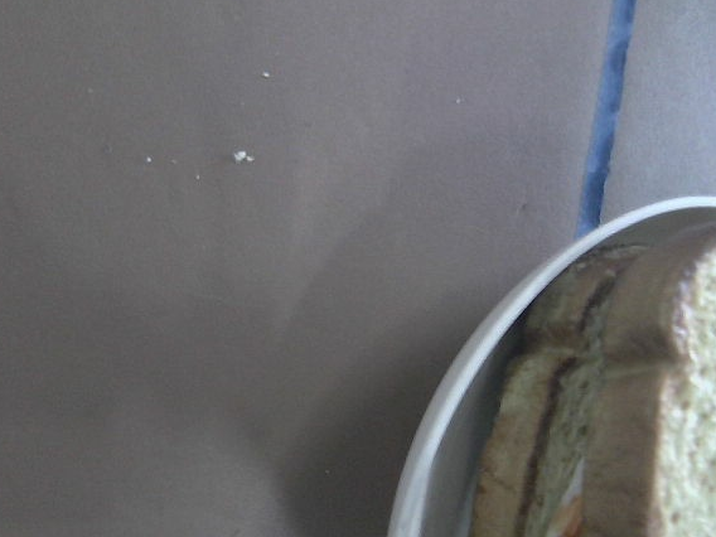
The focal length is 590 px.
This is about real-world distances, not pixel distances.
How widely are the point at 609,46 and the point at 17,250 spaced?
0.648 ft

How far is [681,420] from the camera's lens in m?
0.118

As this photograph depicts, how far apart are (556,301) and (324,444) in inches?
3.22

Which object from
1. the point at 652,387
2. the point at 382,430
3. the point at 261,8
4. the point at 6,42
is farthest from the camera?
the point at 382,430

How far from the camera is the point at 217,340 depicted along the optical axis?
16.6cm

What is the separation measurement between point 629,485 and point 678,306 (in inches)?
1.48

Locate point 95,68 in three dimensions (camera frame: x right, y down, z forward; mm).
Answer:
(-68, -52, 151)

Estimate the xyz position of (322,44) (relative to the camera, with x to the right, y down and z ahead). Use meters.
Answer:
(-0.010, -0.065, 0.171)

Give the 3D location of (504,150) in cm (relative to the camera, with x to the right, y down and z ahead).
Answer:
(4.8, -3.9, 19.4)

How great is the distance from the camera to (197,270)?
16.3cm

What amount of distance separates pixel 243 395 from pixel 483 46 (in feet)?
0.432

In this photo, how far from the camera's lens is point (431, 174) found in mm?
186

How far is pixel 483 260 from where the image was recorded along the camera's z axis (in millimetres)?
194

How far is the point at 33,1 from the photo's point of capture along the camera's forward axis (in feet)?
0.475

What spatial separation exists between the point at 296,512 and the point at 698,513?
10.9cm

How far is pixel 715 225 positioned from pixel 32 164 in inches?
6.49

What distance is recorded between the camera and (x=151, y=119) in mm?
156

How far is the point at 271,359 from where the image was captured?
0.562 feet

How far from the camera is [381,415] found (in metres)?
0.185

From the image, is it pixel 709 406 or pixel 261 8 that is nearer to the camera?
pixel 709 406

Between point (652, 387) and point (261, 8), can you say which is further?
point (261, 8)

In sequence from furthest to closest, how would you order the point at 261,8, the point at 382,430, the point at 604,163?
the point at 604,163 > the point at 382,430 > the point at 261,8
